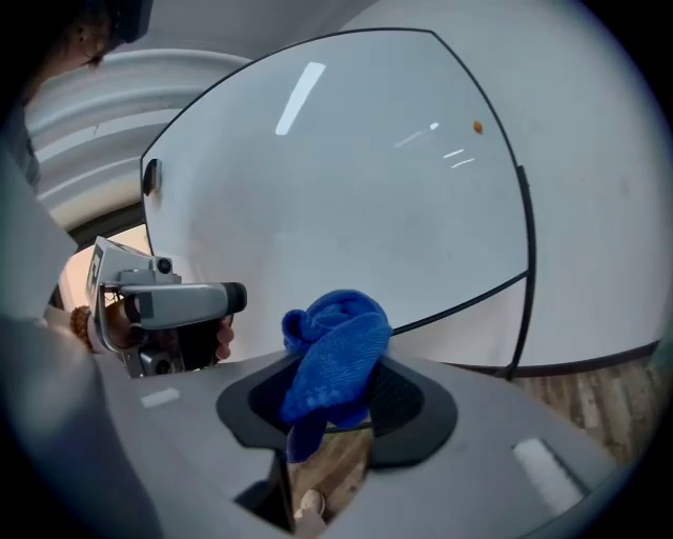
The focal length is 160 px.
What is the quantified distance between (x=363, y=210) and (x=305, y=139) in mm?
225

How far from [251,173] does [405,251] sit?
430mm

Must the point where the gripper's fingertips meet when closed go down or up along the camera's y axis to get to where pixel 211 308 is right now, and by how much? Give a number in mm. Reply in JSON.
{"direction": "up", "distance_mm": 25}

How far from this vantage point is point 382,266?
0.365m

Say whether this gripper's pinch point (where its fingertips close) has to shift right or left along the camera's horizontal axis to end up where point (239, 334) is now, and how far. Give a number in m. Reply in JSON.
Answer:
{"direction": "left", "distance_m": 0.315}

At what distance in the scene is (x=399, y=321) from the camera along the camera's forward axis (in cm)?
38.9

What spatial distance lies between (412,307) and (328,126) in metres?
0.494

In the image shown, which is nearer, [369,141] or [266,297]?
[369,141]

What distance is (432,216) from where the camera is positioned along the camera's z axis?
32.8 cm

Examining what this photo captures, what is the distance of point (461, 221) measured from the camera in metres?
0.322

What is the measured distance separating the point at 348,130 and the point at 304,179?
16.0 cm

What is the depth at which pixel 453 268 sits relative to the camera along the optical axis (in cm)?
34.9

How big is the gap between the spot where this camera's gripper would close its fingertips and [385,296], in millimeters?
300

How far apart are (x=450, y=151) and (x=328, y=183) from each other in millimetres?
314

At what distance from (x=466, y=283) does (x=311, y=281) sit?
1.334ft

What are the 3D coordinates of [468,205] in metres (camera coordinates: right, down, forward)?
(0.324, -0.159, 0.310)

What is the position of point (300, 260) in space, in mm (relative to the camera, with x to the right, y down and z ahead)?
(-91, -23, 379)

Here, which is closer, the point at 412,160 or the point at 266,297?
the point at 412,160

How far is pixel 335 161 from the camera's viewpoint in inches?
12.69

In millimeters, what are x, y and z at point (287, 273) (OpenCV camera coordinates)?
(-125, 7, 388)

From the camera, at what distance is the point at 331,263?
0.374 metres

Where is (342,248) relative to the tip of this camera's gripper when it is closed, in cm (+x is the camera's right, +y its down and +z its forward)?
(1.8, -10.2, 25.8)

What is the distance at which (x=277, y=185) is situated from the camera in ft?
1.131

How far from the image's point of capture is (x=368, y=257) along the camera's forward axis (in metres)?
0.364
